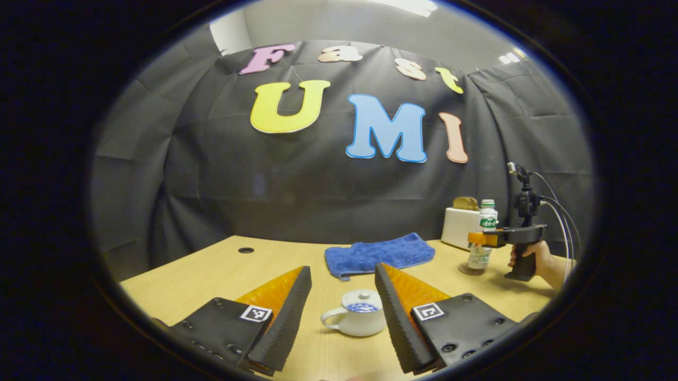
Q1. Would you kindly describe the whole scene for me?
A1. A light wooden table stands in front of a black cloth backdrop decorated with colourful letters reading "Fast UMI". On the table are a small white and blue teapot, a folded blue towel, a bottle and a toaster with bread in it. Two gripper fingers frame the teapot in the foreground, while a hand at the right holds another gripper device near the bottle.

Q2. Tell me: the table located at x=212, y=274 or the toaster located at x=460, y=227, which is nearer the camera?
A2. table

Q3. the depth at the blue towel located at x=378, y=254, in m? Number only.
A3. 0.465

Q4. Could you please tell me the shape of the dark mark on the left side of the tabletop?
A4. A small oval

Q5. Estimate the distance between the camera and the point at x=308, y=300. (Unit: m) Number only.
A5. 0.274

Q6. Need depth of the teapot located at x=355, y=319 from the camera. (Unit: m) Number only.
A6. 0.165

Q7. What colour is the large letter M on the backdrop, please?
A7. Blue

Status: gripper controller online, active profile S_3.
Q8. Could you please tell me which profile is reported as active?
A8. The active profile is S_3.

